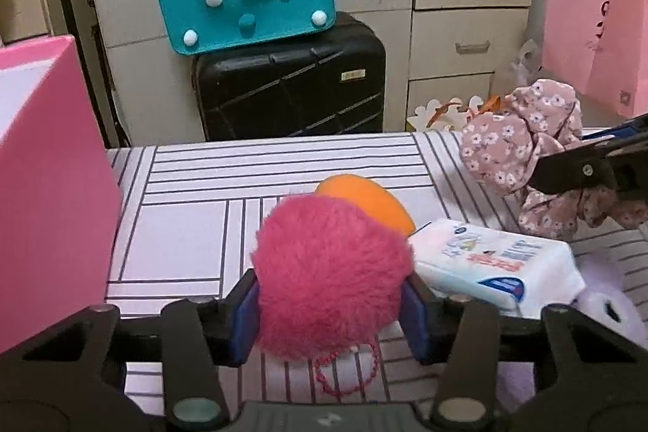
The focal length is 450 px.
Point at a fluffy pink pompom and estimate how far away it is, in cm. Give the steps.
Location: (332, 271)
Opposite edges: (326, 196), (340, 350)
Size in the image = √((340 − 326)² + (350 − 196)²) = 155 px
True size ≈ 5.1 cm
Distance = focal length × true size / size in the image = 450 × 5.1 / 155 = 14.8 cm
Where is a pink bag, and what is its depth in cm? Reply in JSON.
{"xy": [605, 11], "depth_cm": 68.7}
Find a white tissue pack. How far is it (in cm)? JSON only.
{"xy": [521, 274], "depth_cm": 15.1}
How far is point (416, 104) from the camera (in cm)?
113.6
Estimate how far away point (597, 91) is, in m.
0.74
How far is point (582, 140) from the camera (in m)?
0.19
